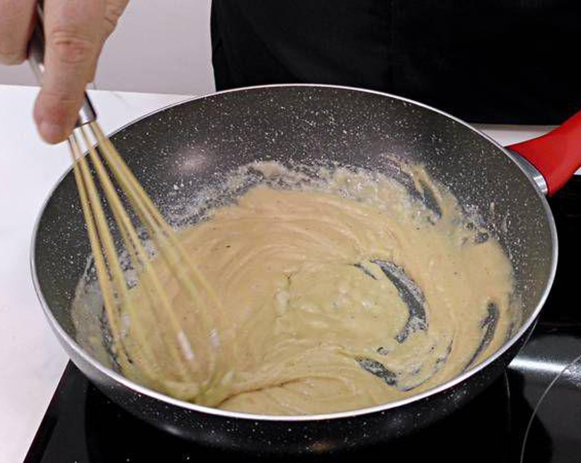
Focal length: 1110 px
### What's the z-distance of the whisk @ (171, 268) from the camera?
624 millimeters

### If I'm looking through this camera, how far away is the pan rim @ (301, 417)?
488 millimeters

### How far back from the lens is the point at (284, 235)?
711 millimeters

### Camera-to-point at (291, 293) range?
673 millimeters

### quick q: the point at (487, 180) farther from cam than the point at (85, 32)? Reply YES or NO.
YES

